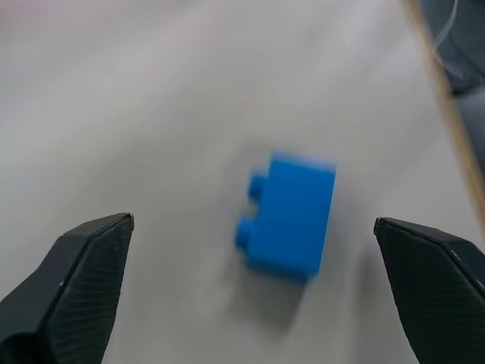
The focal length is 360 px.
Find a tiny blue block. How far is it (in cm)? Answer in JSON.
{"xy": [281, 240], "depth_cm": 9.8}
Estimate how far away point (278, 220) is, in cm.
10.0
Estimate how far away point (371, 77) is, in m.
0.128
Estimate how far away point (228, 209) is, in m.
0.109
